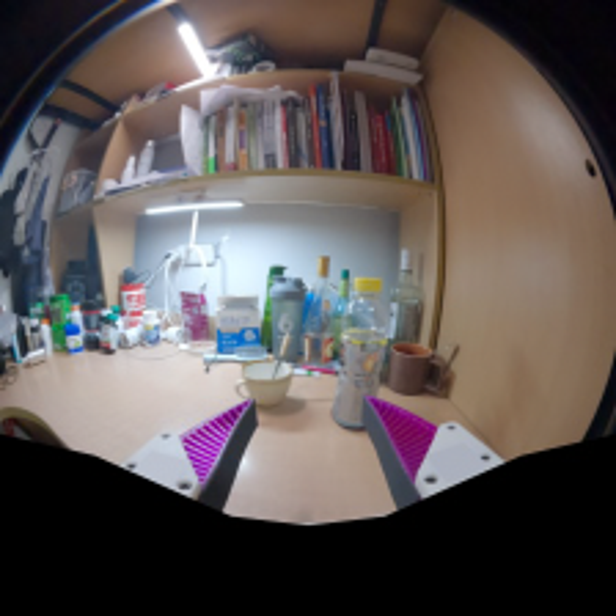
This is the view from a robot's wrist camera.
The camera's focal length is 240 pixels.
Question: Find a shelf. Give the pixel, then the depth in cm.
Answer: column 262, row 185, 55.4 cm

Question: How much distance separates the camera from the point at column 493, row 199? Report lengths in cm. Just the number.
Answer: 29.7

